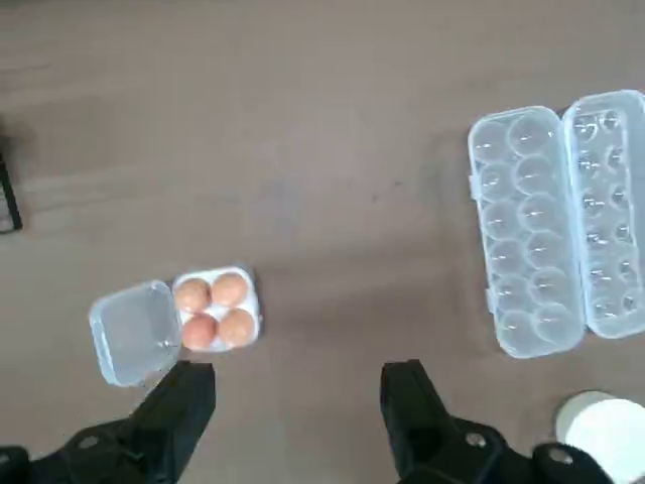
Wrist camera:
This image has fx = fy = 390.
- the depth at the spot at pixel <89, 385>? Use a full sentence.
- From the lens, the spot at pixel <89, 385> is about 21.0 in away.
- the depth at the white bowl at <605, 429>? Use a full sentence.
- From the lens, the white bowl at <605, 429> is about 19.5 in away.
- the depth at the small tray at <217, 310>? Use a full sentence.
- From the lens, the small tray at <217, 310> is about 19.2 in away.
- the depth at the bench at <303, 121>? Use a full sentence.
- From the lens, the bench at <303, 121> is about 19.1 in away.
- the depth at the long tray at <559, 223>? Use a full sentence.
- From the lens, the long tray at <559, 223> is about 18.8 in away.
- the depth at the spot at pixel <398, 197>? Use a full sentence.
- From the lens, the spot at pixel <398, 197> is about 19.6 in away.
